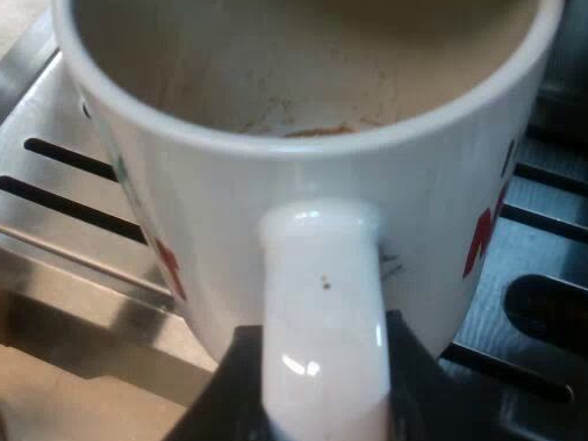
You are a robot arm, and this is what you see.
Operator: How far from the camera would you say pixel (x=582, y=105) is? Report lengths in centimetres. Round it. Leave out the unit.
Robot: 22
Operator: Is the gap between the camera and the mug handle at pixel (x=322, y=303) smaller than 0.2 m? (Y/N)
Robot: Y.
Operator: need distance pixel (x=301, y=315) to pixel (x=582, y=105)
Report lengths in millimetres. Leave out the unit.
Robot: 166
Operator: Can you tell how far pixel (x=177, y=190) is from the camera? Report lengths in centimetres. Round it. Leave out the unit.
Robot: 11
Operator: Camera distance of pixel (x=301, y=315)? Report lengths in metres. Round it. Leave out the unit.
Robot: 0.09
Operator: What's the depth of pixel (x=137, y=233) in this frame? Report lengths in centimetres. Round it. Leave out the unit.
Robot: 21
